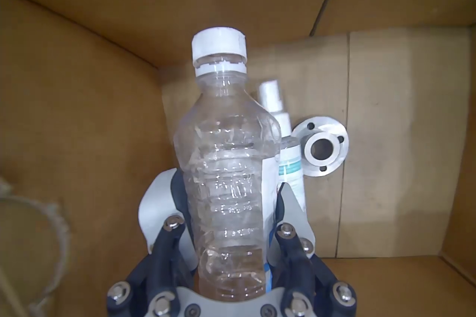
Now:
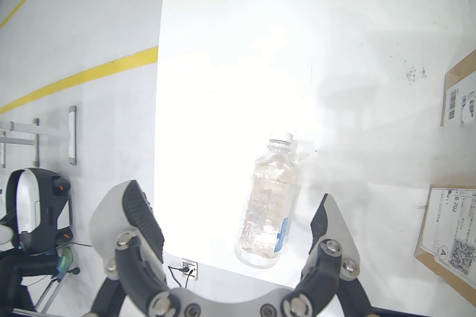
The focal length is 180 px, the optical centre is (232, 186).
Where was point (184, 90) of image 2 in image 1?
out of view
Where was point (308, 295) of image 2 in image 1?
on the gripper
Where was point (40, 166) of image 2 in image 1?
out of view
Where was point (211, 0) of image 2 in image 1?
out of view
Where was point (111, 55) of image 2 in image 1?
out of view
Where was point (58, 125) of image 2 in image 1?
out of view
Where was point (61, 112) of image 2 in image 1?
out of view
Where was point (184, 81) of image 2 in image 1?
out of view
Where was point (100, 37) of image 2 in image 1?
out of view
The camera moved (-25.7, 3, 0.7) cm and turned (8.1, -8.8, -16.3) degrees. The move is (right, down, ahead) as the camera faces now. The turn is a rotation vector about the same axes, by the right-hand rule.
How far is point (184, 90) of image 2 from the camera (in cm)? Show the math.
Match in image 1: out of view, so can't triangulate
Depth by eye: about 32.1 cm
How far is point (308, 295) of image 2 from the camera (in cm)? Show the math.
Match in image 1: it moves with the camera, so can't triangulate
Depth by eye: about 6.4 cm
